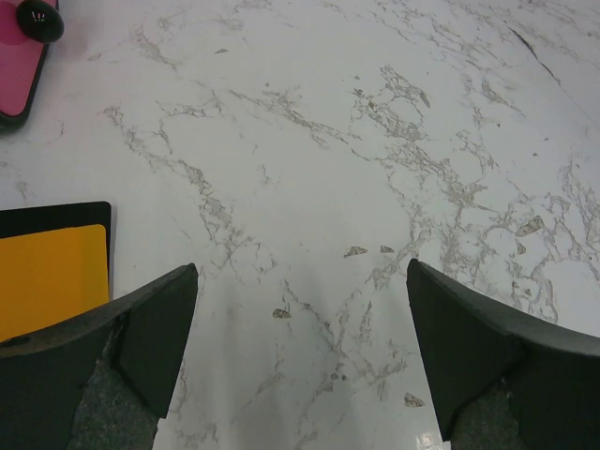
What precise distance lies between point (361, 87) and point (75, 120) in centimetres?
23.3

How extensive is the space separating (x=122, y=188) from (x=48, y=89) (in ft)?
0.421

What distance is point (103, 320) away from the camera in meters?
0.089

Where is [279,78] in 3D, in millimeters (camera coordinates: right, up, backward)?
(-22, 128, -318)

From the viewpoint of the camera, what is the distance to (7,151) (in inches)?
10.40

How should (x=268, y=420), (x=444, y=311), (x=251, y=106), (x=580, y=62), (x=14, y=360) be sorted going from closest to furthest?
1. (x=14, y=360)
2. (x=444, y=311)
3. (x=268, y=420)
4. (x=251, y=106)
5. (x=580, y=62)

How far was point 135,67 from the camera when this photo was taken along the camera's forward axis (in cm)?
31.7

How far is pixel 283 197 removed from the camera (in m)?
0.256

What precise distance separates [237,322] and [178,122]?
0.548 ft

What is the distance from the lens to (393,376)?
20.0 centimetres

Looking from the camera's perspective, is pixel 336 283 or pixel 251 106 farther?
pixel 251 106

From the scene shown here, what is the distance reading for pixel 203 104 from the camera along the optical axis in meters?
0.298

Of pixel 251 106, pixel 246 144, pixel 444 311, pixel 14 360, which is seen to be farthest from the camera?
pixel 251 106

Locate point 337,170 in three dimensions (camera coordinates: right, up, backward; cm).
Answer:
(2.3, 4.1, -27.0)

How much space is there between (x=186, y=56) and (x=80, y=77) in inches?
3.53

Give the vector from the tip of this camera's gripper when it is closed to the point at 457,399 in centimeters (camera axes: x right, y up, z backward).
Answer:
(4.4, -3.0, 4.7)

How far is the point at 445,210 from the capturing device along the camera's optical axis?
10.11 inches

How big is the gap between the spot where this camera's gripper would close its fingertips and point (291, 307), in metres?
0.074

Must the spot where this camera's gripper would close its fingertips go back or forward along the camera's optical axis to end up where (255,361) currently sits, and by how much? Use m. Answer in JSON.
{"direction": "forward", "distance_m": 0.051}

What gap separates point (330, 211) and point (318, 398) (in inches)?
4.63

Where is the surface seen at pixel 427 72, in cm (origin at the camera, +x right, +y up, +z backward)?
(11.1, 14.0, -33.2)

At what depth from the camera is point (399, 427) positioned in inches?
7.39

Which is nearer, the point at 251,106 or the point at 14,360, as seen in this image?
the point at 14,360

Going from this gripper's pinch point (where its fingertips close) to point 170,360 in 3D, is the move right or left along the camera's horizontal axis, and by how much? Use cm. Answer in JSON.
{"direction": "left", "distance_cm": 4.2}

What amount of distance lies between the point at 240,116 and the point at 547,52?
30.7 cm

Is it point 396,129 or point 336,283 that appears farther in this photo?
point 396,129

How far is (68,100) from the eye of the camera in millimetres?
293
